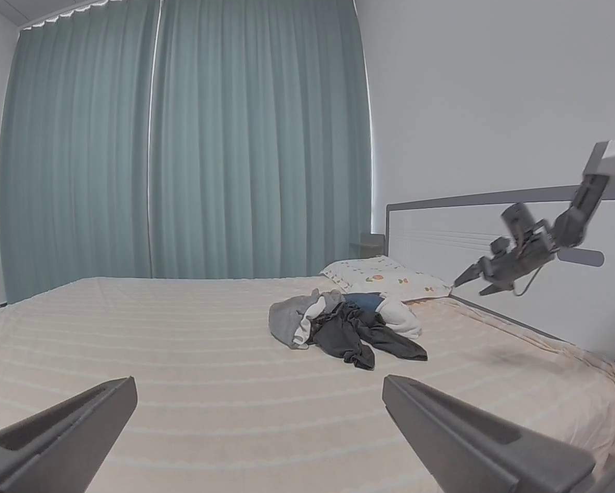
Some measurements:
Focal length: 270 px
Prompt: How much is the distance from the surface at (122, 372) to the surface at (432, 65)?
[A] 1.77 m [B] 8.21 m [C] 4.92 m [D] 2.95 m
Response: A

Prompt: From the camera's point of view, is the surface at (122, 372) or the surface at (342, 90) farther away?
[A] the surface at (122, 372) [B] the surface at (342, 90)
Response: B

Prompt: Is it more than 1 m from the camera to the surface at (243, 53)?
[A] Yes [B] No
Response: A

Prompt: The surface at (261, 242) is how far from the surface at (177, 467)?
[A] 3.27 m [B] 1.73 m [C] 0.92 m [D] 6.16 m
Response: B

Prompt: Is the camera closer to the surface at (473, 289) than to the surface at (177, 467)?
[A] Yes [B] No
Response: B

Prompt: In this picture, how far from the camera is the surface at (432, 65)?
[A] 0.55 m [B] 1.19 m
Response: B

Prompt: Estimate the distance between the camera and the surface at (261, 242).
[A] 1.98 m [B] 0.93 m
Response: A

